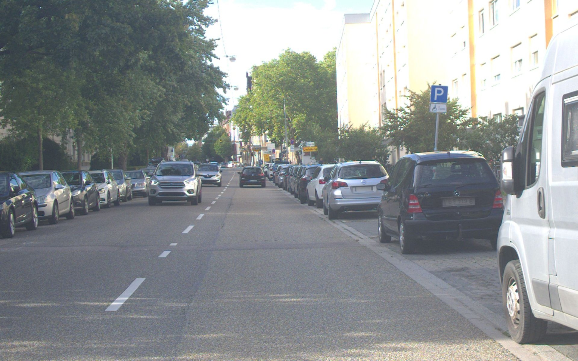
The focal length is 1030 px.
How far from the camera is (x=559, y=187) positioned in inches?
276

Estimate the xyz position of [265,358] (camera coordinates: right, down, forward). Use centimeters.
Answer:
(-17, 140, 800)

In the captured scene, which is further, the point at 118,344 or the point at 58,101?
the point at 58,101

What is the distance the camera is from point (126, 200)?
132 feet

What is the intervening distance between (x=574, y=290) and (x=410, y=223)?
29.6 feet

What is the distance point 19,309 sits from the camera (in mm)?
10684

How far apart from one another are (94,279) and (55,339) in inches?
184

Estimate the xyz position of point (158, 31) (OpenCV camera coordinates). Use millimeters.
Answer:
(-4591, -5157, 36842)

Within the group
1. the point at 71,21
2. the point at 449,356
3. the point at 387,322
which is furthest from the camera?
the point at 71,21

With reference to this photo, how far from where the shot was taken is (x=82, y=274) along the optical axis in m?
14.2

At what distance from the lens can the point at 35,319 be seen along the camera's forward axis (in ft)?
32.6

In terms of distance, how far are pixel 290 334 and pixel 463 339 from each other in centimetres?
152

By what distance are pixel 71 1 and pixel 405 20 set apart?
1757 inches

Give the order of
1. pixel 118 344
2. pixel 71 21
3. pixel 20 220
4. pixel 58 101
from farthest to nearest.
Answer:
pixel 58 101, pixel 71 21, pixel 20 220, pixel 118 344

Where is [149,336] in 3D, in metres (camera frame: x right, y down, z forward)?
(-1.22, 1.41, 9.14)

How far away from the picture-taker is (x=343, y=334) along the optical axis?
9116mm

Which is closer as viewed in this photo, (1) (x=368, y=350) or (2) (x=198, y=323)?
(1) (x=368, y=350)

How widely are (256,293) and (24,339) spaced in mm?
3842

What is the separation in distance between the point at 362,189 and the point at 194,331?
663 inches

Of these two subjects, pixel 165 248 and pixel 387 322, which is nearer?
pixel 387 322

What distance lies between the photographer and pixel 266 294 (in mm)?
11984

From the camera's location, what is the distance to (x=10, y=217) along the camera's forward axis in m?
21.7

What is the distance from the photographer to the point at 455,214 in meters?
15.6
